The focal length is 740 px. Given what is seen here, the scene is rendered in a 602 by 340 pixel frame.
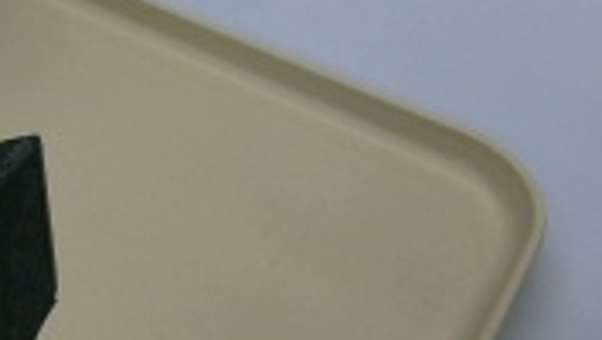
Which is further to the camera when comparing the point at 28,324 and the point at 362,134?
the point at 362,134

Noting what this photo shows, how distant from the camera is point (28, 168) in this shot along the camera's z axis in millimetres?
89

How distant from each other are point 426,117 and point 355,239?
5.0cm

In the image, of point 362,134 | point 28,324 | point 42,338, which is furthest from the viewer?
point 362,134

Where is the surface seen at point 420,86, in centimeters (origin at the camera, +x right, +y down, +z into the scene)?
(4.2, -3.0, 26.4)

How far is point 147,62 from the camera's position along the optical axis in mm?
262

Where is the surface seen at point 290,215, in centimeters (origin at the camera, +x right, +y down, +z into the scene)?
(-0.3, 1.3, 21.2)

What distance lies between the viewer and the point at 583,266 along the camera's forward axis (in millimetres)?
206

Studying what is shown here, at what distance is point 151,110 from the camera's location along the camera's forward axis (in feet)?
0.797

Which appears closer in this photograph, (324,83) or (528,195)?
(528,195)

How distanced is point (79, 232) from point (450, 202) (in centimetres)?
10.6

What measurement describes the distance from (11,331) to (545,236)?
0.165 meters

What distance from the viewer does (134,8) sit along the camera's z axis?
274 millimetres

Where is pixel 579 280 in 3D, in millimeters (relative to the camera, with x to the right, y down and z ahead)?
(76, 30, 203)

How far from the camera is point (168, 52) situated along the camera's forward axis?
0.267m

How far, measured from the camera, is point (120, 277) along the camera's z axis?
19.4 cm

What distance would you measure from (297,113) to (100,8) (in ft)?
0.310

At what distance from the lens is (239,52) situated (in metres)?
0.258

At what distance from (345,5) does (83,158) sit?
132 mm

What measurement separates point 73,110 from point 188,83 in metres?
0.040

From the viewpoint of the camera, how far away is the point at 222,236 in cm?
20.6

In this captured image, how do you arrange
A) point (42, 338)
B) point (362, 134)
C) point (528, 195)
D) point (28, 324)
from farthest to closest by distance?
point (362, 134) → point (528, 195) → point (42, 338) → point (28, 324)

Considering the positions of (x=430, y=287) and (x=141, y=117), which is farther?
(x=141, y=117)
